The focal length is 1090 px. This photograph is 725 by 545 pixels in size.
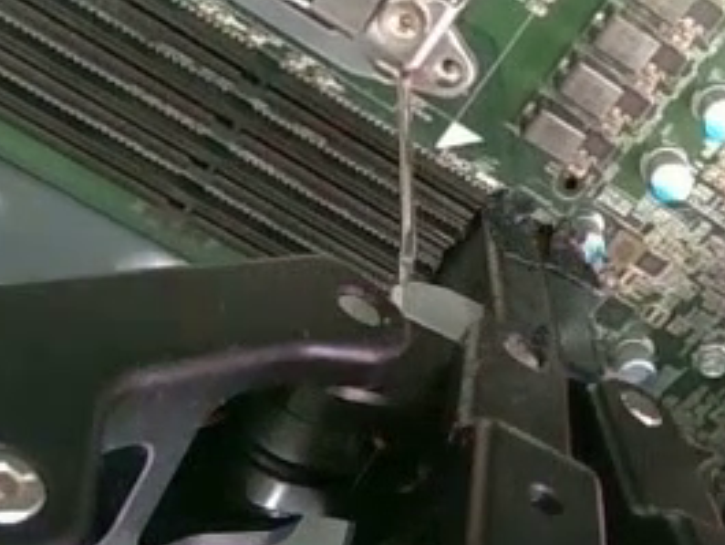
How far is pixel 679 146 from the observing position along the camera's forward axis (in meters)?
0.20

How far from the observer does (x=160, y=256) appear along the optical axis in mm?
222

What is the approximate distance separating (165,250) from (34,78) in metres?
0.04

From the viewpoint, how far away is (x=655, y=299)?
220 millimetres

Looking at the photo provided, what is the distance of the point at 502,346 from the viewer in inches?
4.70

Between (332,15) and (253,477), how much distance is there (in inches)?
4.16

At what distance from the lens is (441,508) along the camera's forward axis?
0.302 feet

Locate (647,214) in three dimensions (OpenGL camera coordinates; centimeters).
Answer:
(5.6, 1.1, -21.1)

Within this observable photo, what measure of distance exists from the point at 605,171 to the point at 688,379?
54 millimetres

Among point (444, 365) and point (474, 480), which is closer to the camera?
point (474, 480)

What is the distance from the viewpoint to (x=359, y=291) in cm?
11.4

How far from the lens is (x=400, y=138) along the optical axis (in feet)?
0.67

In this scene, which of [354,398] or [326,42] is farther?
[326,42]

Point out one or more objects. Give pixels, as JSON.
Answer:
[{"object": "thin lever wire", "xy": [406, 162]}]

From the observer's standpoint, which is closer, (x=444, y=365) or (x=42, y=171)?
(x=444, y=365)

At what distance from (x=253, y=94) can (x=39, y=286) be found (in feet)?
0.39

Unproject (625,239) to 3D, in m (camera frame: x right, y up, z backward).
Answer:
(0.052, 0.006, -0.211)

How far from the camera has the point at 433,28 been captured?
190mm
